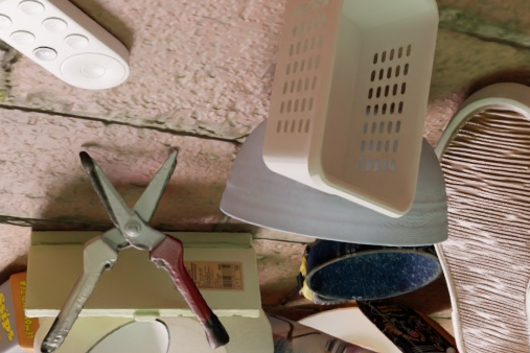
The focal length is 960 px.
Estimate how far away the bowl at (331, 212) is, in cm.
61.4
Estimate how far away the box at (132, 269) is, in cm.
80.2
